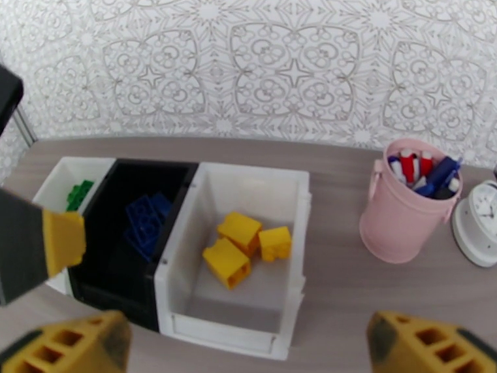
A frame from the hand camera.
Input: Which side edge of the frame is the round white clock closest to: left or right?
Output: right
Input: If the camera turned away from the black bin at pixel (113, 277) by mistake, from which edge of the view would the black bin at pixel (113, 277) leave, right or left?
Output: left
Input: If the gripper moved right, as seen from its wrist camera, would that carry it toward the round white clock?
Output: yes
Input: To shove the black bin at pixel (113, 277) toward the middle of the image, which side of it do you press on, left or right?
Output: left
